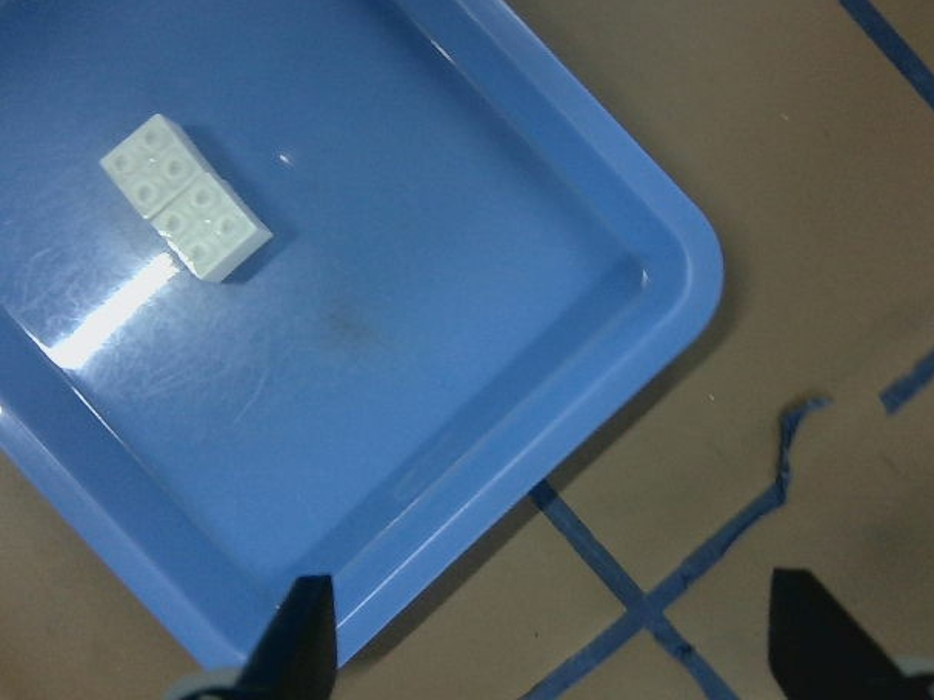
Q1. So is the tray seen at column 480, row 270 closer to the fingertips, or the block seen at column 206, row 223?
A1. The tray

